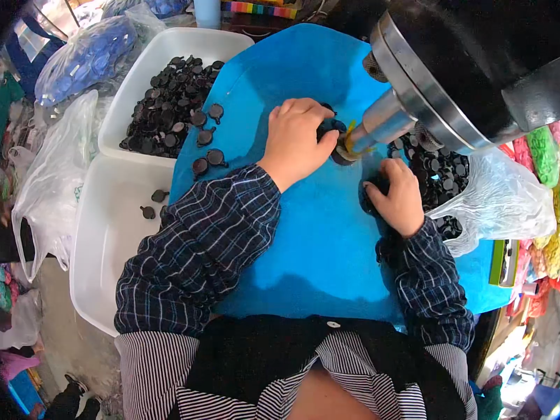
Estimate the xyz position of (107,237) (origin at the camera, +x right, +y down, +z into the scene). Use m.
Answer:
(-0.376, 0.058, 0.352)

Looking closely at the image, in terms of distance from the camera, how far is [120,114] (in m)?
0.319

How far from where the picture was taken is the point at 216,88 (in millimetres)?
320

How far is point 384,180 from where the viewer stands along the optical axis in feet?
0.999

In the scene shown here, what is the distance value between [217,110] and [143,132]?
6.88 inches

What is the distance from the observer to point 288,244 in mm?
300

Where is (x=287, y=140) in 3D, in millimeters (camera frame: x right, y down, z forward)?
(9, -84, 252)

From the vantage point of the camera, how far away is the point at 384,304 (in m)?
0.302

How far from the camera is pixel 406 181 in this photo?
0.273 meters

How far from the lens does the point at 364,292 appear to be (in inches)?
11.97

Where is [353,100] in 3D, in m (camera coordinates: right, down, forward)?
(0.127, -0.194, 0.328)

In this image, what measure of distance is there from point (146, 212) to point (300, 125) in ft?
1.077

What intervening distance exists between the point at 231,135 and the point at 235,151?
0.088 ft

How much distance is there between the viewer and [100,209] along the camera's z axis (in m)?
0.352

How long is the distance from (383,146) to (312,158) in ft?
0.638

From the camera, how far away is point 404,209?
0.267 meters
